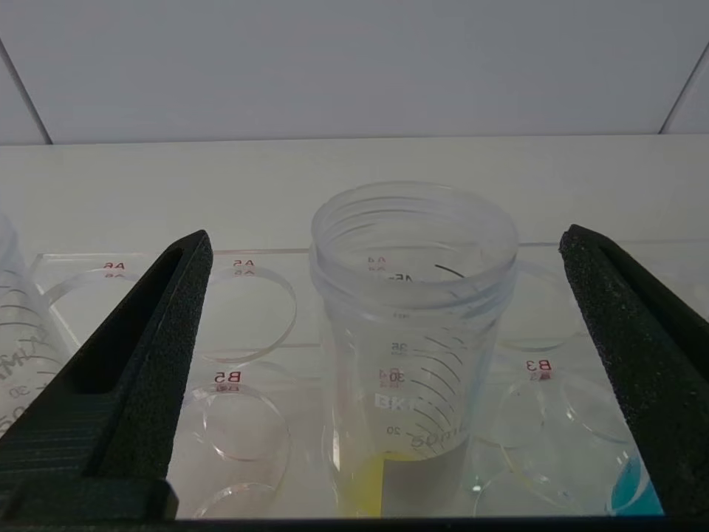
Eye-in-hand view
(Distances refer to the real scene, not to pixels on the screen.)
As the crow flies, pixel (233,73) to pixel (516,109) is 28.2 cm.
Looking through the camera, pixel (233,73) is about 44.5 cm away.
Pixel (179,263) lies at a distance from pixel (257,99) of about 39.8 cm.
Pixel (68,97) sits 45.3 cm from the camera.
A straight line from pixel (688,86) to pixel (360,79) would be 32.4 cm long.
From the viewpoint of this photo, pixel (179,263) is 10.6 cm away.
